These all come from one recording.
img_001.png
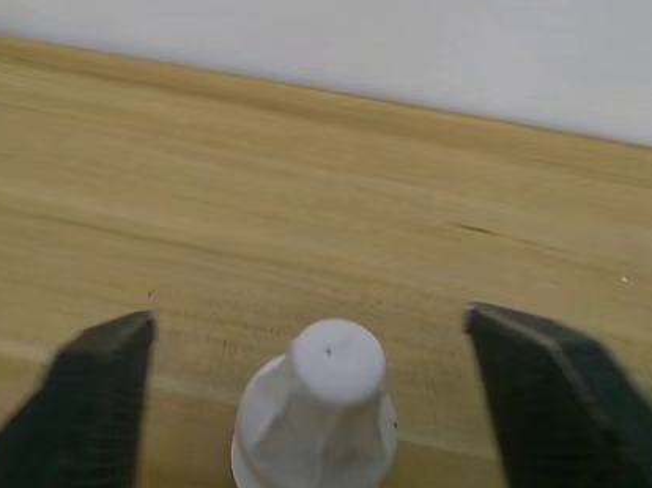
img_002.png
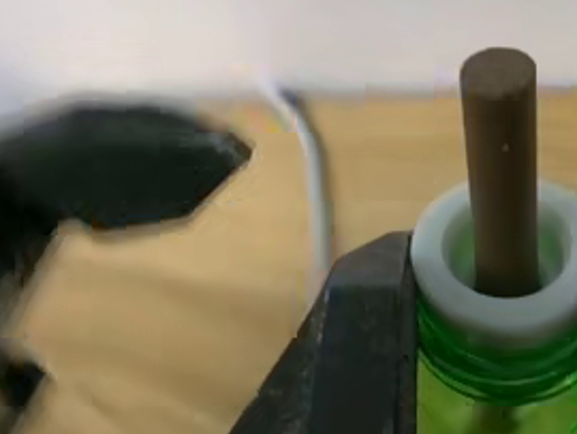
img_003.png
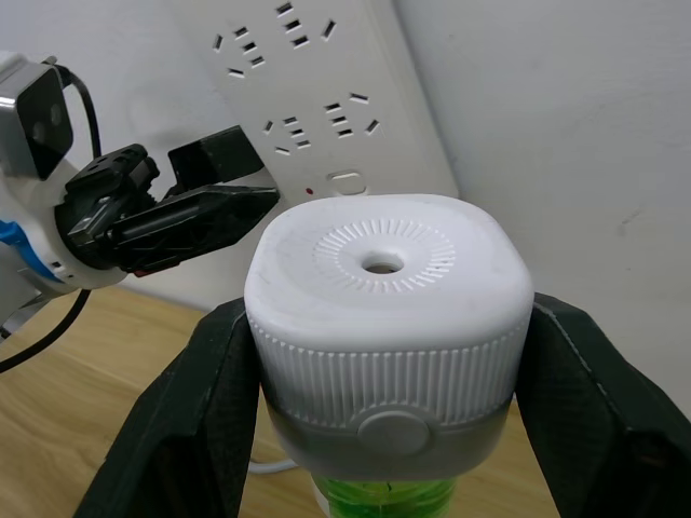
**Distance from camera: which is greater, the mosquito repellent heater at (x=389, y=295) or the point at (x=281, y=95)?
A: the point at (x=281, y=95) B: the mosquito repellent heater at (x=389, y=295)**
A

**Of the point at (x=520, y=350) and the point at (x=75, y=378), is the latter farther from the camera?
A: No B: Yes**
B

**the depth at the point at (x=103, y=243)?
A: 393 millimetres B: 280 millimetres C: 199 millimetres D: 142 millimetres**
C

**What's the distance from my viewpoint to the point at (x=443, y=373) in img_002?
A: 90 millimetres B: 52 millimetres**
A

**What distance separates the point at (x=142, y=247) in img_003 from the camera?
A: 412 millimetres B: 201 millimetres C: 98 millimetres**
B

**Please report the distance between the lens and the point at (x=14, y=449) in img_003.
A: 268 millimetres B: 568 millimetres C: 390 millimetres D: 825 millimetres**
C

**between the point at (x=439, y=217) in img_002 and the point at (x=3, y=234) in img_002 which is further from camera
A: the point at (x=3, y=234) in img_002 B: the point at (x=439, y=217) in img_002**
A

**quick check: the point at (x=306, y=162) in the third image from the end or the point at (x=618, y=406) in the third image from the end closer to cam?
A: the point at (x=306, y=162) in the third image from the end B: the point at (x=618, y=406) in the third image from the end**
B

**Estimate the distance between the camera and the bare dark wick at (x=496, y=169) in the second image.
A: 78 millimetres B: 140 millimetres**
A

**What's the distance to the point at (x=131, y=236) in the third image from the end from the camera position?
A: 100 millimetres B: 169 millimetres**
B

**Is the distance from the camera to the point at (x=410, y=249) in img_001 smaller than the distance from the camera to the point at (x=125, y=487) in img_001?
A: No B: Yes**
A

